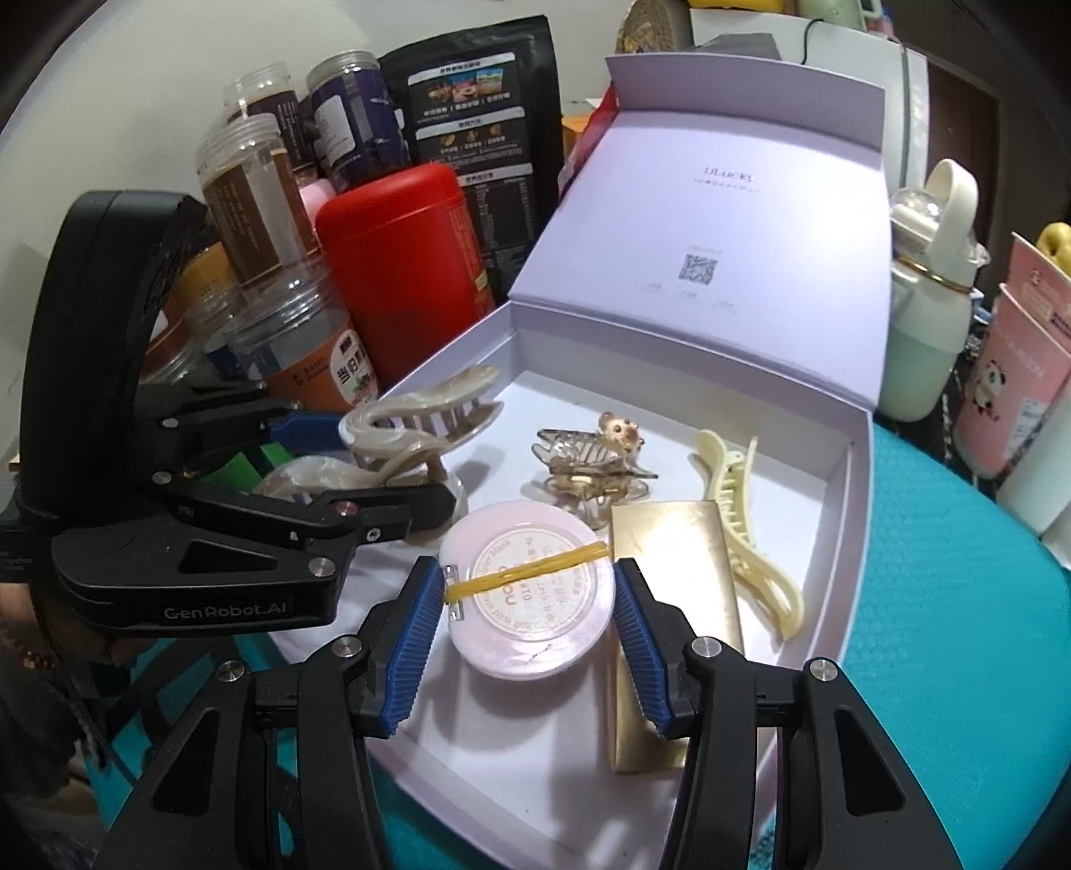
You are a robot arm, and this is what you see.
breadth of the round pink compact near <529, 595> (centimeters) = 4.7
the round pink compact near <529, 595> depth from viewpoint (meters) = 0.108
